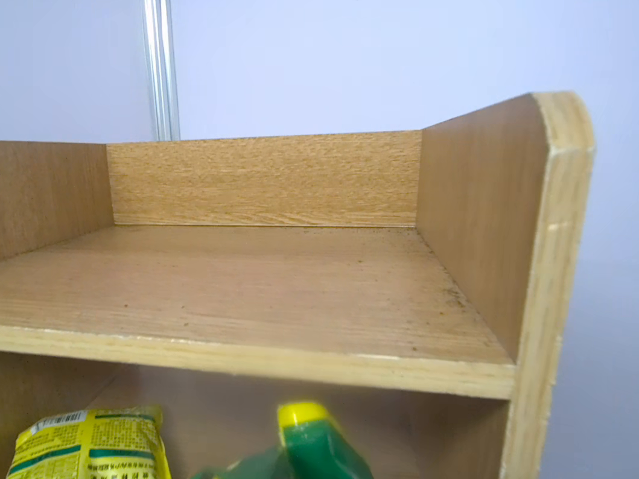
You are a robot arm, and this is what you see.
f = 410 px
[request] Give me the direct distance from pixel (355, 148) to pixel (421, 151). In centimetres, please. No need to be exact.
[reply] 6 cm
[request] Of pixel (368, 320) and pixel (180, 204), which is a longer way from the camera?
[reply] pixel (180, 204)
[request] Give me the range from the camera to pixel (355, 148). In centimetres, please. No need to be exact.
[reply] 40 cm
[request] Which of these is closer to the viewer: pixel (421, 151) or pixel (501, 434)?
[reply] pixel (501, 434)
